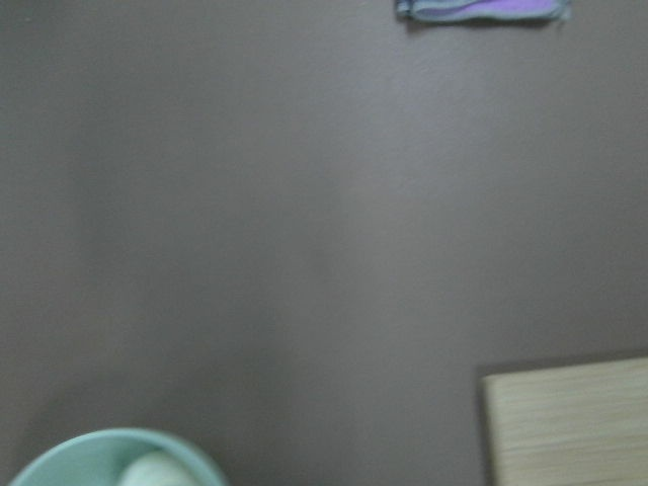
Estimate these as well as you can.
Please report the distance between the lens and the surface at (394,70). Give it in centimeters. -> 33.3 centimeters
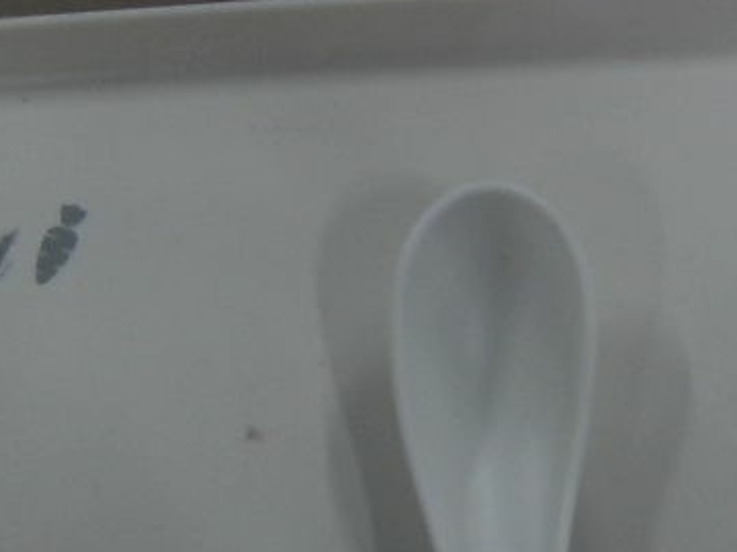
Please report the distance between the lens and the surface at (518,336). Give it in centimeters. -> 16.5 centimeters
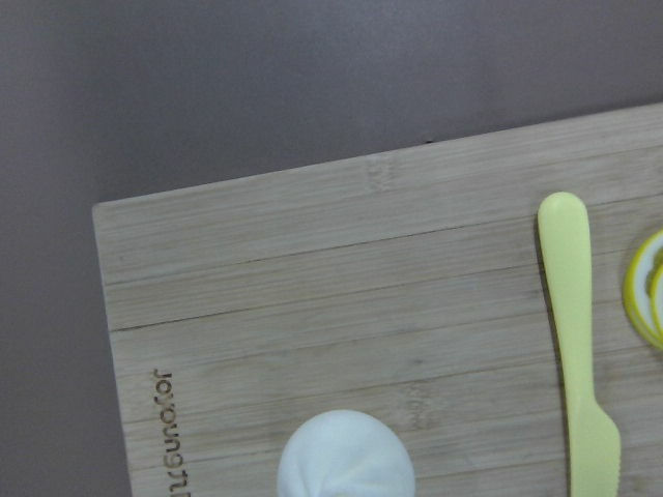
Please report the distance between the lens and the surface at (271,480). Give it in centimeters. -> 23.0 centimeters
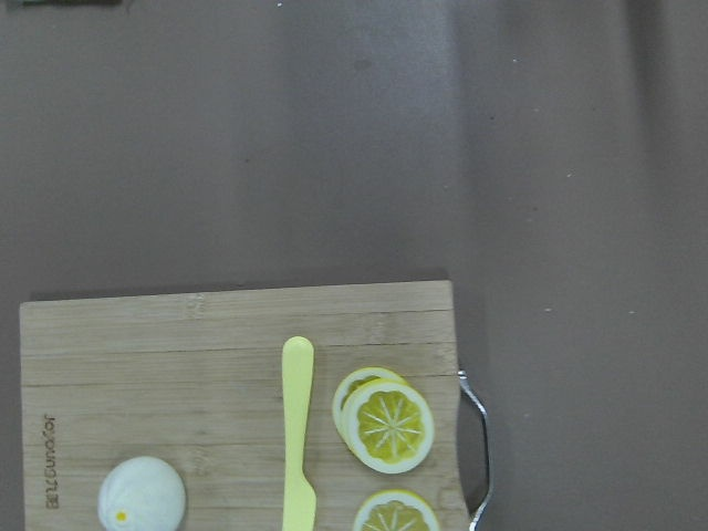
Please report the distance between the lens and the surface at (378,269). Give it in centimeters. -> 37.3 centimeters
